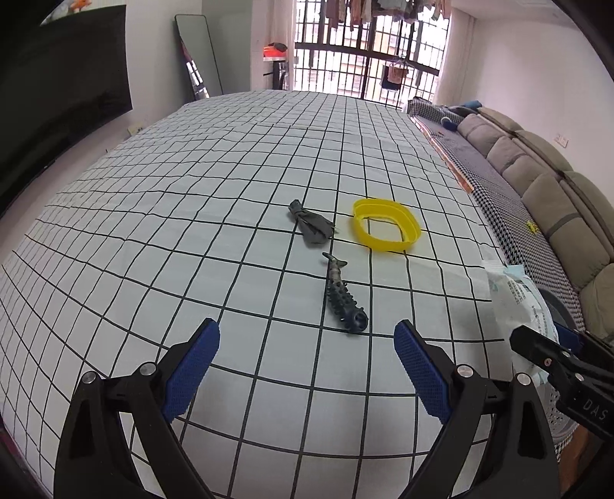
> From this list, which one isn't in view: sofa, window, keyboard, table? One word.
Keyboard
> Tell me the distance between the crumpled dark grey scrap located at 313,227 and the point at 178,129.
0.507 meters.
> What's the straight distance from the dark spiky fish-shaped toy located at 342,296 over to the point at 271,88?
3.172 meters.
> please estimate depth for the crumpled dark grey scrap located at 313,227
0.232 meters.
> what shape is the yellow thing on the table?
It's a rounded ring with an open middle.
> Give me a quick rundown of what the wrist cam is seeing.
The gripper's two blue-padded fingers are open over a white tabletop with a black grid pattern, where a few small items are lying. A cushioned sofa runs along the right, and a dark screen is on the left. At the back there's a barred window with clothes hanging by it.
